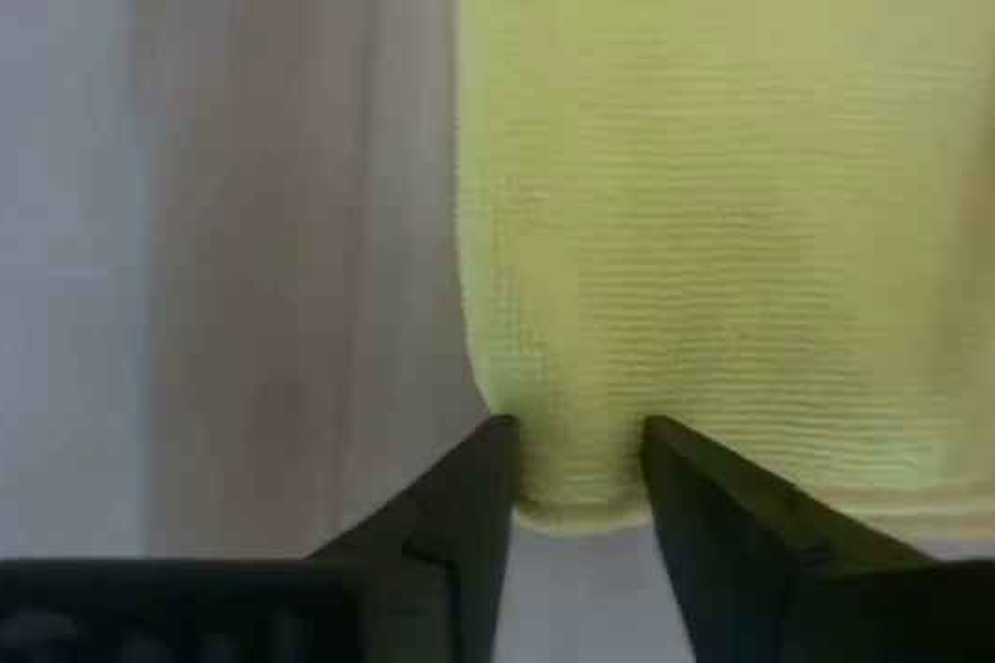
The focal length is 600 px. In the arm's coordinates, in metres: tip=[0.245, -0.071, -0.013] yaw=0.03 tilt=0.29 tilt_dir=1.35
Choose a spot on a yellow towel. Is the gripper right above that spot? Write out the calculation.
Yellow towel: pixel (739, 240)
Going straight down, the gripper lands at: (579, 436)
Error right in the image ≈ 0.029 m
Error up in the image ≈ 0.035 m
Image right, in the arm's axes = (cos(yaw), sin(yaw)) = (cos(0.03), sin(0.03)) = (1.000, 0.030)
Image up, in the arm's axes = (-sin(yaw), cos(yaw)) = (-0.030, 1.000)
Move = error right × image right + error up × image up = 0.029 × (1.000, 0.030) + 0.035 × (-0.030, 1.000) = (0.028, 0.036) m
Goal = tip + move = (0.245, -0.071) + (0.028, 0.036) = (0.273, -0.035) m
Length of the move = √(0.028² + 0.036²) = 0.046 m
Lined up (within 0.02 m)? 0.046 ≥ 0.02, so no
